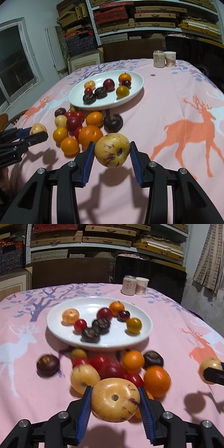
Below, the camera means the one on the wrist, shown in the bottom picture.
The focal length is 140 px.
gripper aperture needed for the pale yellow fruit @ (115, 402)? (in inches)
The width across the pale yellow fruit @ (115, 402) works out to 1.5 in.
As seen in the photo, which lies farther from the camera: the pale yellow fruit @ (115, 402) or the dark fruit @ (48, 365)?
Between the pale yellow fruit @ (115, 402) and the dark fruit @ (48, 365), the more distant from the lens is the dark fruit.
